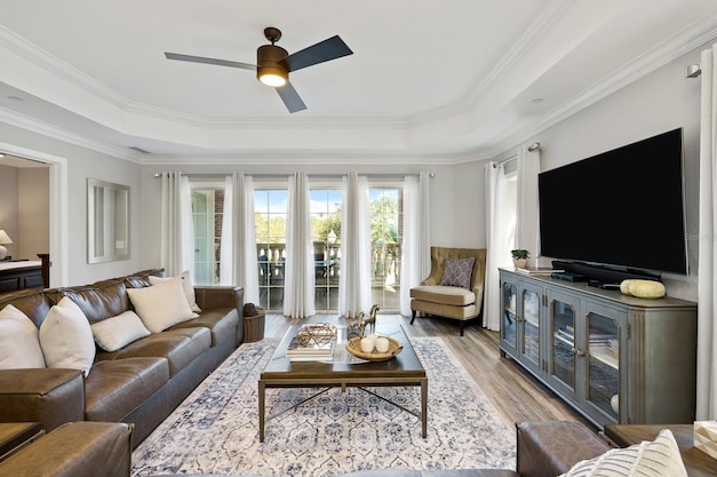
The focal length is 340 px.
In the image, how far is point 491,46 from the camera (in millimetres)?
2760

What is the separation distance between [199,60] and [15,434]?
85.8 inches

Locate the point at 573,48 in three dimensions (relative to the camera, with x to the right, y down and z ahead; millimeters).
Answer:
(1410, -1244, 2220)

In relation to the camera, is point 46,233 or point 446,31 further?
point 46,233

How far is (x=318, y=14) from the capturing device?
2.39 meters

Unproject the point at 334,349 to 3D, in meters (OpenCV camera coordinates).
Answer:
(-0.18, 0.83, 2.54)

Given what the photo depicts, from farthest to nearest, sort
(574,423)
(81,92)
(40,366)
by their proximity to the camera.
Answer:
(81,92), (40,366), (574,423)

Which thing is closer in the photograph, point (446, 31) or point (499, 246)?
point (446, 31)

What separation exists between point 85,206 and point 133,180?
1.01 m

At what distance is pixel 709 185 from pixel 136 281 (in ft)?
14.6

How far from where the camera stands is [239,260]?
5.15 metres

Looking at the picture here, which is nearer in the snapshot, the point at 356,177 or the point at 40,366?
the point at 40,366

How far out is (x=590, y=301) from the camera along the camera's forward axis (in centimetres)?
229

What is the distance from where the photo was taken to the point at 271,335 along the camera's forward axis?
4352 millimetres

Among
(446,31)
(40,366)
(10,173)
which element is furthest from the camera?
(10,173)

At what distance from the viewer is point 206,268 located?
5.42 m

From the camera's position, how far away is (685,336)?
6.28 ft

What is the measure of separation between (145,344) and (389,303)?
367 cm

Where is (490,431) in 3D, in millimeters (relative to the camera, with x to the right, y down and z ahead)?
(864, 1269, 2235)

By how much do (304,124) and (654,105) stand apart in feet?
12.0

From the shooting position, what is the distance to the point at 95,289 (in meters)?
2.87

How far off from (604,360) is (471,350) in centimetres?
172

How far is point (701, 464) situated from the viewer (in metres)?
1.02
